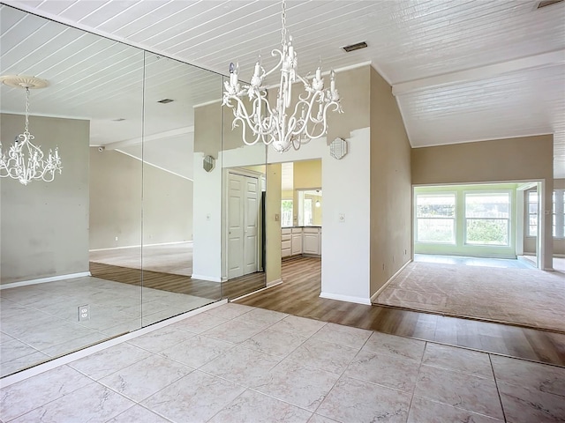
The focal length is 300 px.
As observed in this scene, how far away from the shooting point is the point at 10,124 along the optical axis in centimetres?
252

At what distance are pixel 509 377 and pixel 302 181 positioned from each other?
7.97 meters

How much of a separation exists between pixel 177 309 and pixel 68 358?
129 centimetres

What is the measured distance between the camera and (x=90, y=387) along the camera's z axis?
2.22m

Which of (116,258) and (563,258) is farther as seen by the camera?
(563,258)

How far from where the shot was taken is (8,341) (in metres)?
2.65

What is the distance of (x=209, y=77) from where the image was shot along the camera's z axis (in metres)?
4.41

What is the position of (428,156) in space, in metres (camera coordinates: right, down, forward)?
(3.94, -1.49, 8.10)

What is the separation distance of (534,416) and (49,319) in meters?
4.02

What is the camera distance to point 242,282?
5066 mm

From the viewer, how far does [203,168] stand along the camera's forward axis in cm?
430

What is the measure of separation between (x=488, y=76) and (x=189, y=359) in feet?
18.2

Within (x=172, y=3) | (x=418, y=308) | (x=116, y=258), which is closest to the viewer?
(x=172, y=3)

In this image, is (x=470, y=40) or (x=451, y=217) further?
(x=451, y=217)

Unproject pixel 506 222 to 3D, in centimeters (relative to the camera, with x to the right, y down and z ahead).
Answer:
(716, 35, 961)

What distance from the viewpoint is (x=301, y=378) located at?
2369mm

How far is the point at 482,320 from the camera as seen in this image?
371 centimetres

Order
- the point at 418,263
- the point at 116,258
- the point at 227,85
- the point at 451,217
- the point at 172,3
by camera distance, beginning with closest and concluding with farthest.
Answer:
the point at 227,85, the point at 172,3, the point at 116,258, the point at 418,263, the point at 451,217

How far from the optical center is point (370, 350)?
2.86m

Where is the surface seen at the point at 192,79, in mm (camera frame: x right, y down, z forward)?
(-1276, -1879, 4277)

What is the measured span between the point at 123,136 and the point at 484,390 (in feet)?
13.7

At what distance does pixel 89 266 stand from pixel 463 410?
3.50 m

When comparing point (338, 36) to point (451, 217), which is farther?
point (451, 217)
